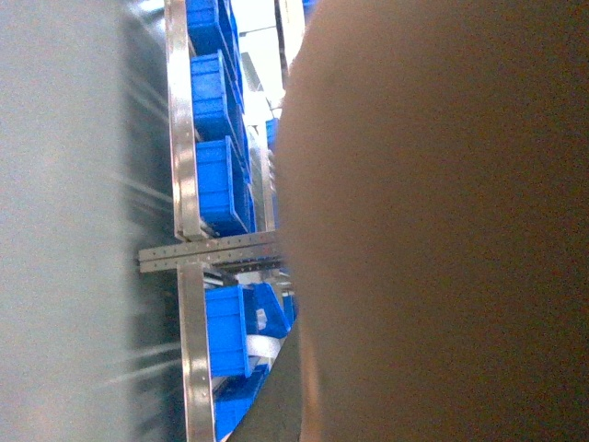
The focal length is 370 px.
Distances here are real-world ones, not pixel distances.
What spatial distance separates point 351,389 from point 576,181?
0.047 meters

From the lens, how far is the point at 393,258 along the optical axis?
0.056 metres

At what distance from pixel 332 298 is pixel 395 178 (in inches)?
1.00

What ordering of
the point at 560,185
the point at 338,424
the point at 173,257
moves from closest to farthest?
1. the point at 560,185
2. the point at 338,424
3. the point at 173,257

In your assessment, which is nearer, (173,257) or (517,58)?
(517,58)

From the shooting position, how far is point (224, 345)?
1.443 metres

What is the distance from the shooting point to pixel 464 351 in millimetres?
52

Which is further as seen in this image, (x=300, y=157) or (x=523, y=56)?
(x=300, y=157)

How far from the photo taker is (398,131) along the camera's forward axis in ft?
0.183

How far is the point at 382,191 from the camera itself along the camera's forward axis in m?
0.057

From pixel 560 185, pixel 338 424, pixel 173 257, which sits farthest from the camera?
pixel 173 257

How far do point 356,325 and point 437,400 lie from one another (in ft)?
0.054

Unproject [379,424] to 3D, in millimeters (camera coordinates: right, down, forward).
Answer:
(12, 31, 60)

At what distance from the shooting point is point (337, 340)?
0.221 ft

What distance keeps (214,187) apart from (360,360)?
5.277 feet

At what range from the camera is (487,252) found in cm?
5.0

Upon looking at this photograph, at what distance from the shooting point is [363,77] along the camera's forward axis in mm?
60

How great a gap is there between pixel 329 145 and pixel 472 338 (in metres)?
0.038

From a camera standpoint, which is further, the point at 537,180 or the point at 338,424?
the point at 338,424

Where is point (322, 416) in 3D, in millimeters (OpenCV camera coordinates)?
(4, 38, 75)

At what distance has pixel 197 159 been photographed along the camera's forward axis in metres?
1.645

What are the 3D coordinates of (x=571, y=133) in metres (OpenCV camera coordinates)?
(0.034, -0.012, 0.046)

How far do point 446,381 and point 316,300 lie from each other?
0.092 feet
